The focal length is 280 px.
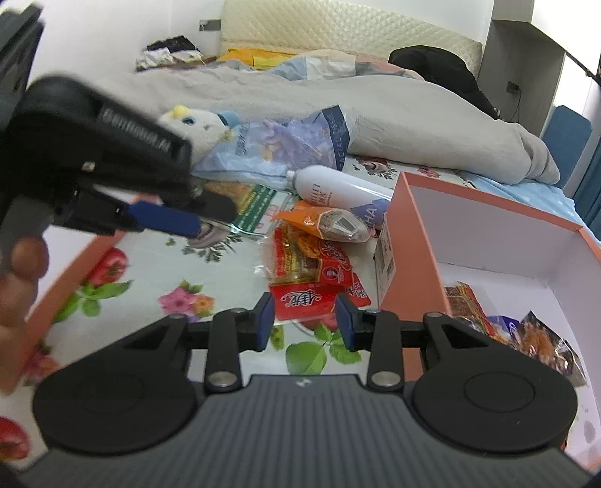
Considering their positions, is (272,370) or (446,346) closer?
(446,346)

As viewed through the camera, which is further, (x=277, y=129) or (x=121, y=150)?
(x=277, y=129)

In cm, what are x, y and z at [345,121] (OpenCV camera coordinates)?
(6.4, -17.3, 41.2)

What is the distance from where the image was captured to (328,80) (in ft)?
2.589

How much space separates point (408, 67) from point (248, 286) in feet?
3.847

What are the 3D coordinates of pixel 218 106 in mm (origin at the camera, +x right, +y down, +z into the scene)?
(-178, -258, 514)

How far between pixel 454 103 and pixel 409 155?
0.367 meters

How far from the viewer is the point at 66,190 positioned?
98 millimetres

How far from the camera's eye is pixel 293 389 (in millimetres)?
53

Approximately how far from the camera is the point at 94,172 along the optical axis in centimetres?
9.9

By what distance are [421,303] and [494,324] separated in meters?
0.168

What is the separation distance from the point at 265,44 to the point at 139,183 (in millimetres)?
1876

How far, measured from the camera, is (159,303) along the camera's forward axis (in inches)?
9.65

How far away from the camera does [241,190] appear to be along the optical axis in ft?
1.268

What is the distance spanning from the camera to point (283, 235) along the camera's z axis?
1.078 feet

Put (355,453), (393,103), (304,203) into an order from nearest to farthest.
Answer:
(355,453), (304,203), (393,103)

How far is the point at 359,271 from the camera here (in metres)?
0.320

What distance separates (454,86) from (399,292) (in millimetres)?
1061

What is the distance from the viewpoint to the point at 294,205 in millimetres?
384

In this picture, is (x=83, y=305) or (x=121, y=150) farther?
(x=83, y=305)

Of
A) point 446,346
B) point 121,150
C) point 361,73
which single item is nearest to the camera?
point 446,346

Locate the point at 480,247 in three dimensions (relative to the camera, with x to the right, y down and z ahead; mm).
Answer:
(233, 21, 316)

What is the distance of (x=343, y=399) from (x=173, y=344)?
0.049m
